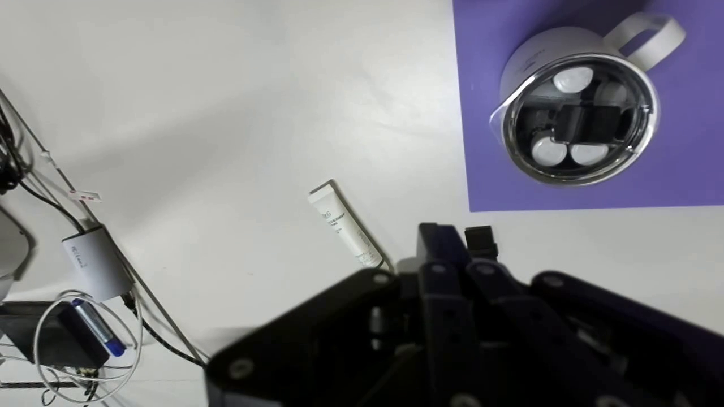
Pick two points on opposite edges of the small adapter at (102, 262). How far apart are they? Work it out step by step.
True size ≈ 5.8 cm
Edges: (77, 272), (118, 257)
Size in pixels = √((118 − 77)² + (272 − 257)²) = 44 px
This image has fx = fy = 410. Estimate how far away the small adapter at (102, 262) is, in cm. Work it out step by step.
Depth = focal length × true size / size in pixels = 410 × 5.8 / 44 = 54.0 cm
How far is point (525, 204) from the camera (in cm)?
39.2
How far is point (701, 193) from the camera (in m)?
0.348
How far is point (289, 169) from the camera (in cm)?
44.3
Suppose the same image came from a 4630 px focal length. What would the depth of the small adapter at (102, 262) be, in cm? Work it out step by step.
Depth = focal length × true size / size in pixels = 4630 × 5.8 / 44 = 610.3 cm
